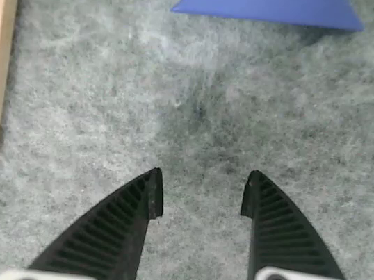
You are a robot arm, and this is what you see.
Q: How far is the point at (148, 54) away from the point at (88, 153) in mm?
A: My estimate is 47 mm.
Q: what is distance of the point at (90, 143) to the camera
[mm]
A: Somewhere near 126 mm.
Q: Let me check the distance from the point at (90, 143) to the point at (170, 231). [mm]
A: Around 51 mm.
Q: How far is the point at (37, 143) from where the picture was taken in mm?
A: Close to 125 mm.
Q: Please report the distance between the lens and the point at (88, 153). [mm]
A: 128 mm or so.
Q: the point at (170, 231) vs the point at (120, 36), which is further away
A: The point at (170, 231), by depth.
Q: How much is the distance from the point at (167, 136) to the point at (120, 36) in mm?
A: It's about 42 mm.
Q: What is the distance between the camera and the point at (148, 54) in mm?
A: It's about 116 mm away.
